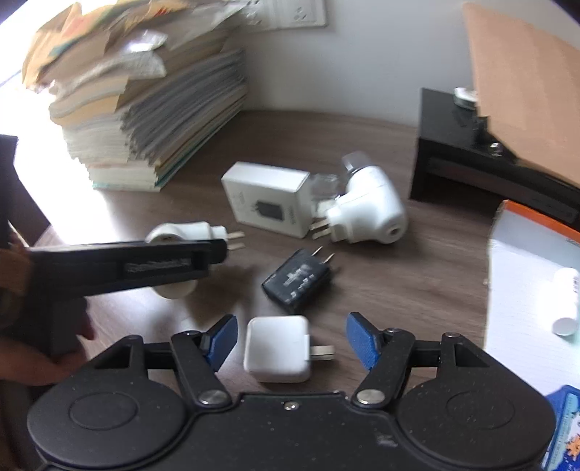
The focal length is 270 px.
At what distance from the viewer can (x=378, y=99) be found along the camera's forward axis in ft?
1.249

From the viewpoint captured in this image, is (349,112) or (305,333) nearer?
(305,333)

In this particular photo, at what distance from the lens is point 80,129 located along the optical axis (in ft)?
0.899

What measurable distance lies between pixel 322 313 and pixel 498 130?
0.223m

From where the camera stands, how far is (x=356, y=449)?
1.61 inches

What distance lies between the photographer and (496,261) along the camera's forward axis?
0.200 metres

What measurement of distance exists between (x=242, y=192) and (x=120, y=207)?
0.231 m

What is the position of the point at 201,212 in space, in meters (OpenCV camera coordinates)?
(-0.103, -0.048, 0.295)

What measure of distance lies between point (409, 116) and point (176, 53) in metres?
0.375

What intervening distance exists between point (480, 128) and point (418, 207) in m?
0.108

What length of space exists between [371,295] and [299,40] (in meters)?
0.422

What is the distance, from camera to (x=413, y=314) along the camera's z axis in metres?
0.187

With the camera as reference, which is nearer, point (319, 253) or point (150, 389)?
point (150, 389)

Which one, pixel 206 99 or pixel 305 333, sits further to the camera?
pixel 206 99

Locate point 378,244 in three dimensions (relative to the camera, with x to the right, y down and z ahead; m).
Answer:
(0.078, -0.009, 0.234)

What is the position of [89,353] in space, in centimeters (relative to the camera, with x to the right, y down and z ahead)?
(-19.1, 9.4, 19.1)

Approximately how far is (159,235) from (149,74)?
0.168m

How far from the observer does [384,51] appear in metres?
0.312

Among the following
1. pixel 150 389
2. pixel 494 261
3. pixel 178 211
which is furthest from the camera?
pixel 178 211

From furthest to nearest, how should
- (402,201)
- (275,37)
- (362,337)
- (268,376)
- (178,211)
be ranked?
1. (275,37)
2. (178,211)
3. (402,201)
4. (268,376)
5. (362,337)

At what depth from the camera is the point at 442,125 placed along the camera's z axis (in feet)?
0.735

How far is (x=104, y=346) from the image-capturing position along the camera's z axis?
19.7cm

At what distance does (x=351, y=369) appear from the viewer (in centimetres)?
16.9
